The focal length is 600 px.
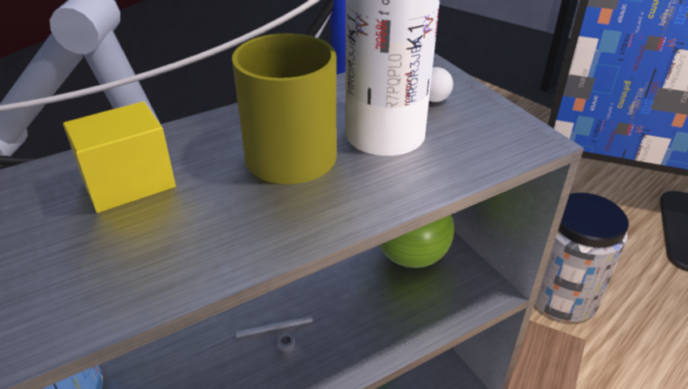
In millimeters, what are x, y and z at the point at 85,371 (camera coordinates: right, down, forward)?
(-186, 128, 430)

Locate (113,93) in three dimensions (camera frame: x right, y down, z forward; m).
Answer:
(-0.269, -0.118, 0.699)

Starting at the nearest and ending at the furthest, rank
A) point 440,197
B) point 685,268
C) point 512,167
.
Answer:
point 440,197 < point 512,167 < point 685,268

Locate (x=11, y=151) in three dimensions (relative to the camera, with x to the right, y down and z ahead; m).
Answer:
(-0.438, -0.056, 0.789)

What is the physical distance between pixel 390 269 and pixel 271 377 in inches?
6.08

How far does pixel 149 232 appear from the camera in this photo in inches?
14.34

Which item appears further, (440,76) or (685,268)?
(685,268)

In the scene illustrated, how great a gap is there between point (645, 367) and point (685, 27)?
0.392 metres

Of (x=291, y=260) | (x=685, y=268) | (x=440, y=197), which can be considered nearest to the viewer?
(x=291, y=260)

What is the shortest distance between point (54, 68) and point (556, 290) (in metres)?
0.637

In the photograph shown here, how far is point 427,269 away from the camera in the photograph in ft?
1.845

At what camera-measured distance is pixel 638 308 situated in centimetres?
74.7

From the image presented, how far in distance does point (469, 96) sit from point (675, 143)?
17.03 inches

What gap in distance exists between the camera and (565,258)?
67.0cm

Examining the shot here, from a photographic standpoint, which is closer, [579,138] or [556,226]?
[556,226]

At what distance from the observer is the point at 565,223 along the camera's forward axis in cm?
65.9

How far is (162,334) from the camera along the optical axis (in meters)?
0.315

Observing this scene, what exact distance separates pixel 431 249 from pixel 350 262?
3.32 inches

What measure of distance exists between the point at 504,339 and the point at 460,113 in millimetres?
247

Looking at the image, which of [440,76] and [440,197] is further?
[440,76]

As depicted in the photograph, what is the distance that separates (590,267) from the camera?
66.3 centimetres

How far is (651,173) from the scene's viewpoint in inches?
37.83

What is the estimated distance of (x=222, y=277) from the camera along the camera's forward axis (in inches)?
13.24
